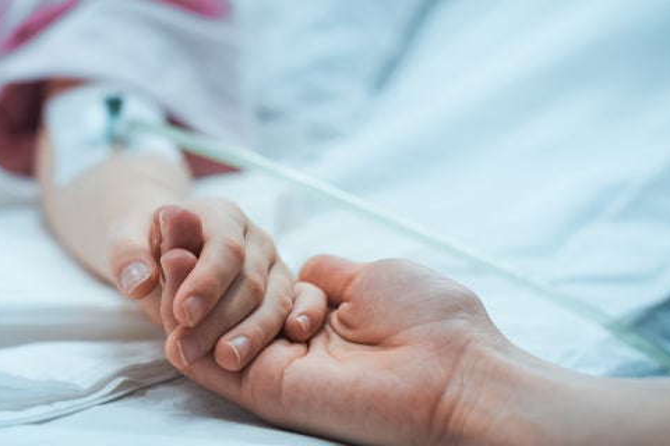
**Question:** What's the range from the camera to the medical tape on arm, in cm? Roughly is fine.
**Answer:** Approx. 59 centimeters

